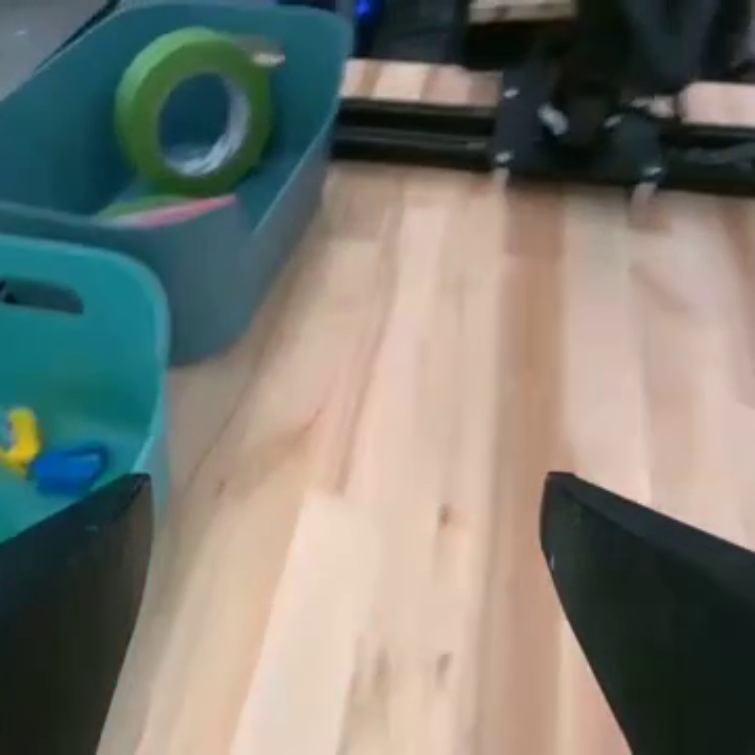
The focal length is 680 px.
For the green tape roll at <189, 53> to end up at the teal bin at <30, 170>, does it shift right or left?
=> left
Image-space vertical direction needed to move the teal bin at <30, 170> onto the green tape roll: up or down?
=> up
